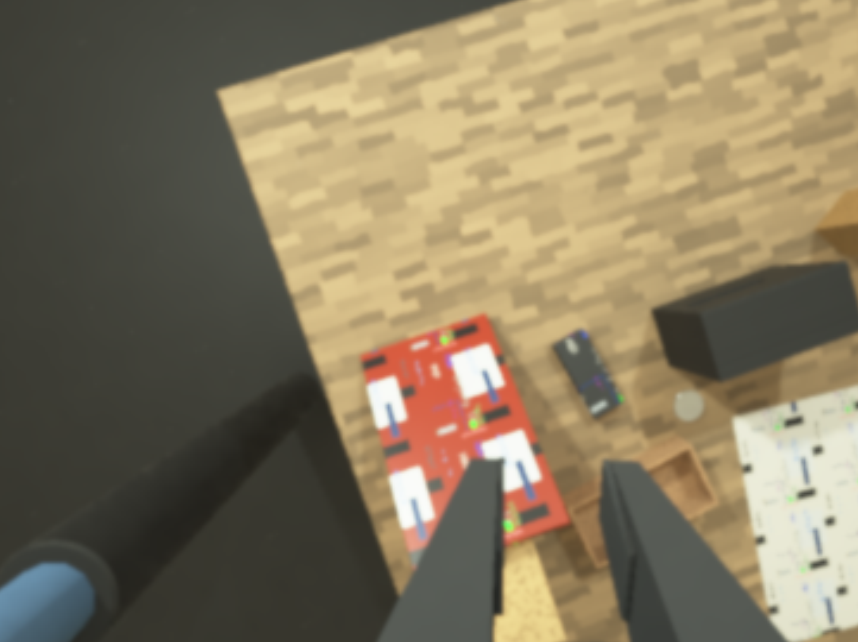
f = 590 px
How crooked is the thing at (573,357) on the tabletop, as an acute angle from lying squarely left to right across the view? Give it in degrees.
59°

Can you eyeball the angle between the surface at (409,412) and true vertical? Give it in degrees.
52°

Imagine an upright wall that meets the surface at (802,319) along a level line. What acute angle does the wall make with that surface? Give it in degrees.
90°

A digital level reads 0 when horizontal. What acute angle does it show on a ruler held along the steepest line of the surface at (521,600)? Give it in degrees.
0°

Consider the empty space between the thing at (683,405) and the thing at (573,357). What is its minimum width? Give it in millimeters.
46 millimetres

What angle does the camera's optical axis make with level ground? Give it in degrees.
87°

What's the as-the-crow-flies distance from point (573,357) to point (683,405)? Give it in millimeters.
105 millimetres

